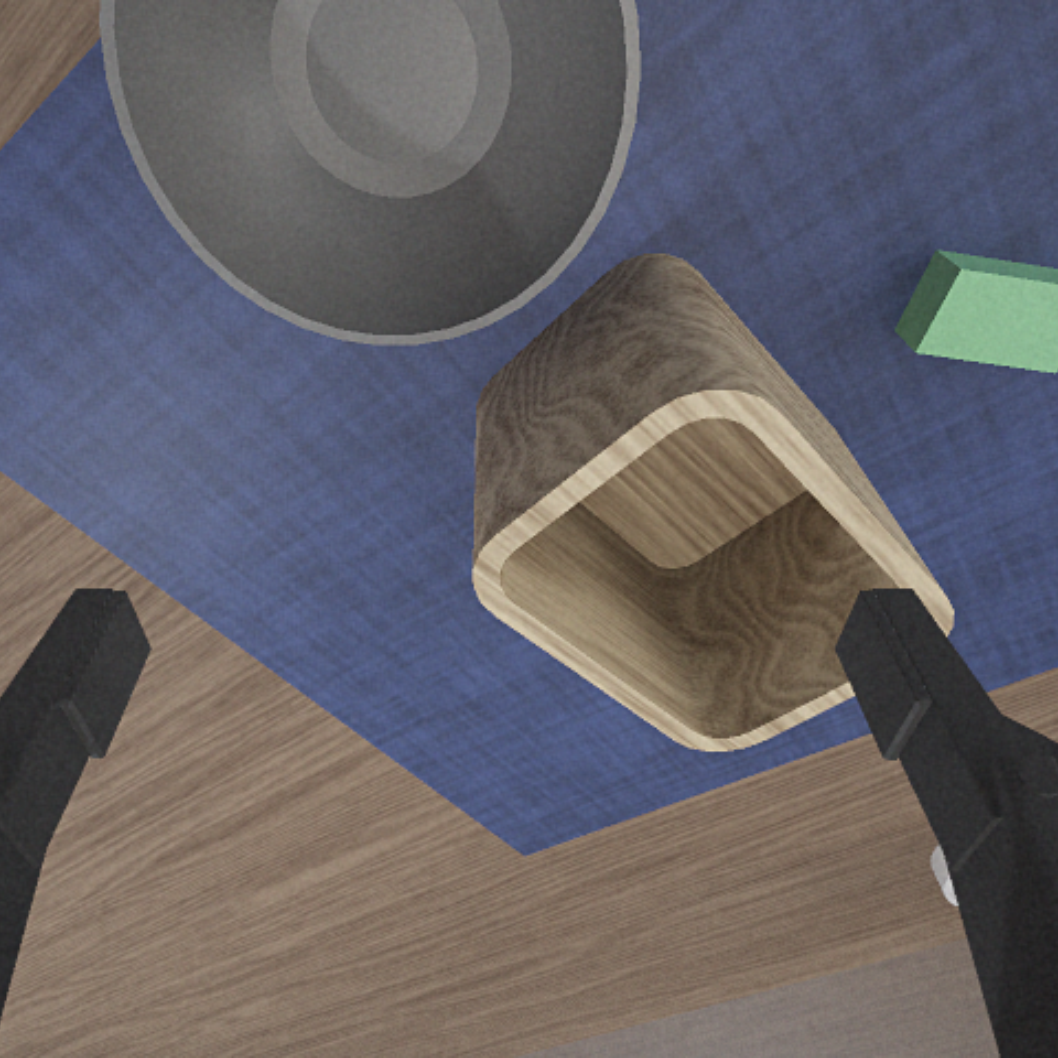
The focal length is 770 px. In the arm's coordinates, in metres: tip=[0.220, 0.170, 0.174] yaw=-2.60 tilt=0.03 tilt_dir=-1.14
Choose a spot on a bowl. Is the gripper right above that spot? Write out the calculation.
Bowl: pixel (378, 148)
Going straight down, the gripper lands at: (488, 316)
Gap right in the picture: about -0.032 m
Gap up in the picture: about 0.033 m
Picture right, in the arm's axes = (cos(yaw), sin(yaw)) = (cos(-2.60), sin(-2.60)) = (-0.857, -0.516)
Picture up, in the arm's axes = (-sin(yaw), cos(yaw)) = (0.516, -0.857)
Move = gap right * picture right + gap up * picture up = -0.032 * (-0.857, -0.516) + 0.033 * (0.516, -0.857) = (0.044, -0.012) m
Goal = tip + move = (0.220, 0.170) + (0.044, -0.012) = (0.264, 0.158) m
Distance to move = sqrt(0.044^2 + (-0.012)^2) = 0.046 m
Lined up (within 0.02 m)? 0.046 >= 0.02, so no
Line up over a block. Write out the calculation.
Block: pixel (999, 311)
Going straight down, the gripper lands at: (488, 316)
Gap right in the picture: about 0.157 m
Gap up in the picture: about -0.013 m
Picture right, in the arm's axes = (cos(yaw), sin(yaw)) = (cos(-2.60), sin(-2.60)) = (-0.857, -0.516)
Picture up, in the arm's axes = (-sin(yaw), cos(yaw)) = (0.516, -0.857)
Move = gap right * picture right + gap up * picture up = 0.157 * (-0.857, -0.516) + (-0.013) * (0.516, -0.857) = (-0.141, -0.070) m
Goal = tip + move = (0.220, 0.170) + (-0.141, -0.070) = (0.079, 0.100) m
Distance to move = sqrt((-0.141)^2 + (-0.070)^2) = 0.157 m
Lined up to begin with (within 0.02 m)? 0.157 >= 0.02, so no
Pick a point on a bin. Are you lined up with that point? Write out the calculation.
Bin: pixel (691, 525)
Going straight down, the gripper lands at: (488, 316)
Gap right in the picture: about 0.080 m
Gap up in the picture: about -0.108 m
Picture right, in the arm's axes = (cos(yaw), sin(yaw)) = (cos(-2.60), sin(-2.60)) = (-0.857, -0.516)
Picture up, in the arm's axes = (-sin(yaw), cos(yaw)) = (0.516, -0.857)
Move = gap right * picture right + gap up * picture up = 0.080 * (-0.857, -0.516) + (-0.108) * (0.516, -0.857) = (-0.124, 0.051) m
Goal = tip + move = (0.220, 0.170) + (-0.124, 0.051) = (0.096, 0.221) m
Distance to move = sqrt((-0.124)^2 + 0.051^2) = 0.134 m
Lined up (within 0.02 m)? 0.134 >= 0.02, so no
